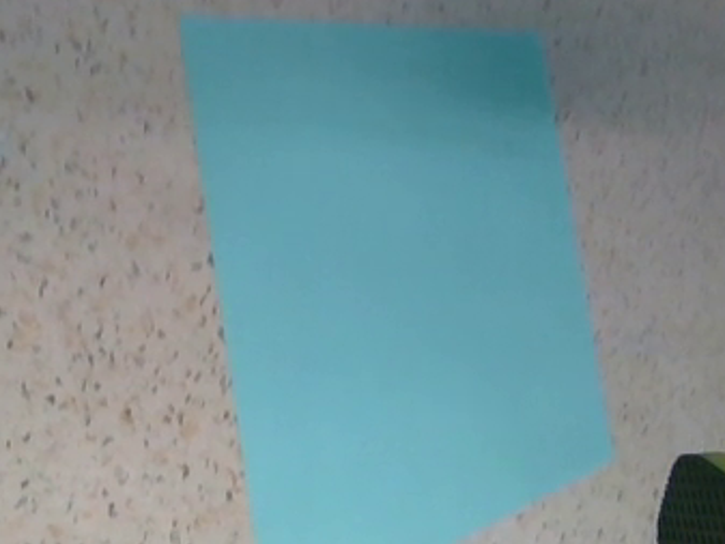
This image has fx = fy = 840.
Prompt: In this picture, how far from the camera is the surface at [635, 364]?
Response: 408 millimeters

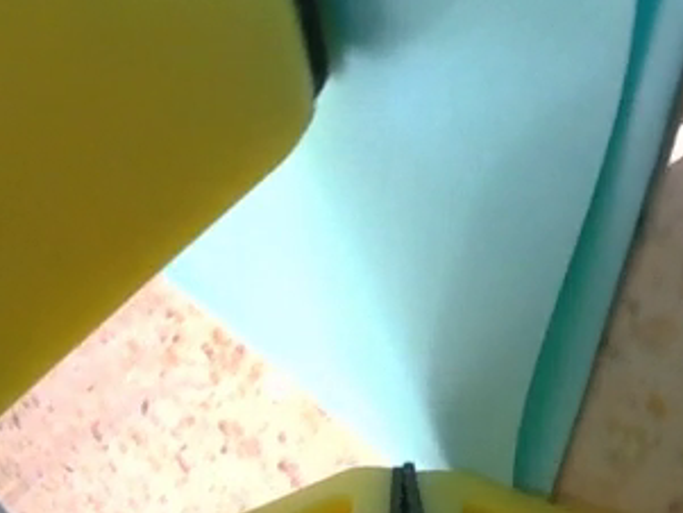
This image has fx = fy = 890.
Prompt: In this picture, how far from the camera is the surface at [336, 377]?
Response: 109 millimeters

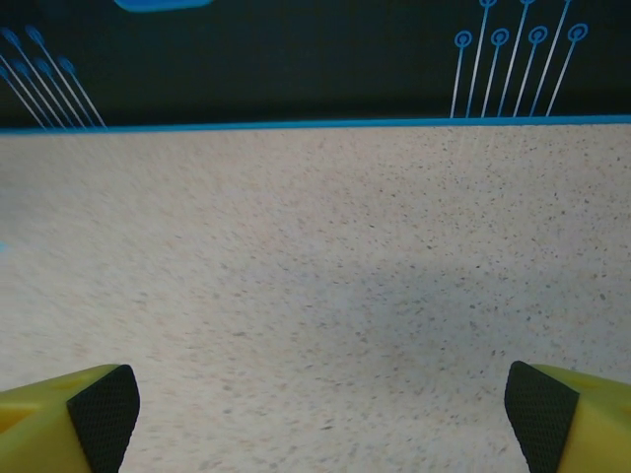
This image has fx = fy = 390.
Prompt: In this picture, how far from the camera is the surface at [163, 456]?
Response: 265 millimeters

